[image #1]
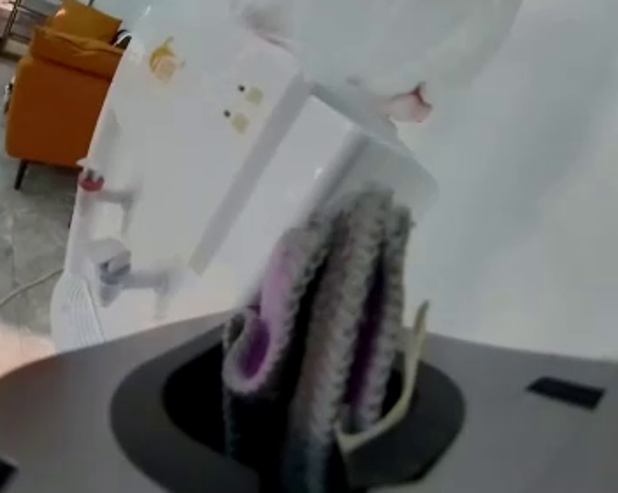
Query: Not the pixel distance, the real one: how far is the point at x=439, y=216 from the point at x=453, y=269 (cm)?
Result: 11.5 centimeters
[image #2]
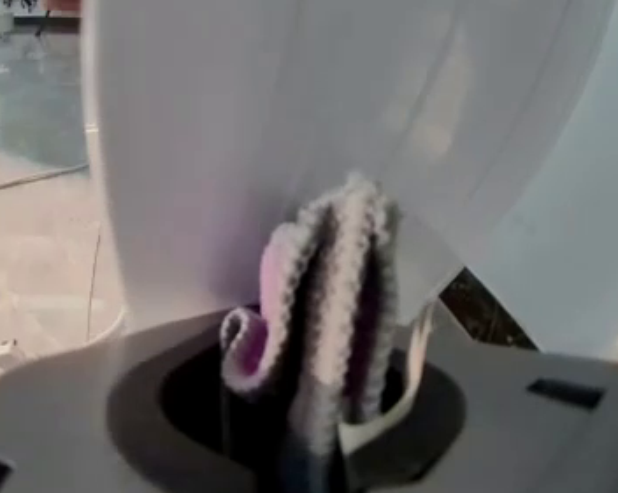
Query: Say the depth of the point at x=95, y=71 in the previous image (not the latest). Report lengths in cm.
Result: 65.7 centimeters
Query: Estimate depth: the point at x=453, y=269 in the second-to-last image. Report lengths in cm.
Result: 54.2 centimeters
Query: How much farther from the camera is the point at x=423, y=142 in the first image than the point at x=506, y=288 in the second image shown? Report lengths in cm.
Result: 10.6 centimeters
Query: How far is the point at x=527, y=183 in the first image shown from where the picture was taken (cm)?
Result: 44.1 centimeters
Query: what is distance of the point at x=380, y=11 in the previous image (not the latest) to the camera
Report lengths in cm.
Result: 14.4 centimeters
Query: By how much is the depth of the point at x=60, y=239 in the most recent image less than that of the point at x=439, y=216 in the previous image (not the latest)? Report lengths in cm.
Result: 19.4 centimeters
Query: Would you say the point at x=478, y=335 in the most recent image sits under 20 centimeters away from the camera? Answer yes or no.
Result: No
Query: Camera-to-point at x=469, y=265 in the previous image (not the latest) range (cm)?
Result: 52.4 centimeters
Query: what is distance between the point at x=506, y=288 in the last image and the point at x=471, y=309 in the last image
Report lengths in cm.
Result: 8.1 centimeters
